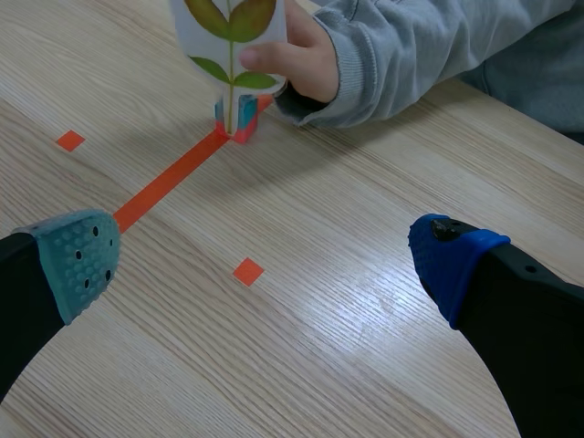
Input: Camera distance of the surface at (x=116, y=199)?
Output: 32.2 centimetres
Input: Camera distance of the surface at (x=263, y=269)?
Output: 31.3 centimetres
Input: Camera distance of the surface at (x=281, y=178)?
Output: 36.3 centimetres
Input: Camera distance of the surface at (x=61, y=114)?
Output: 35.9 centimetres
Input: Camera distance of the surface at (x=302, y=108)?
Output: 37.3 centimetres
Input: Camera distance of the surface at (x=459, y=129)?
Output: 44.2 centimetres
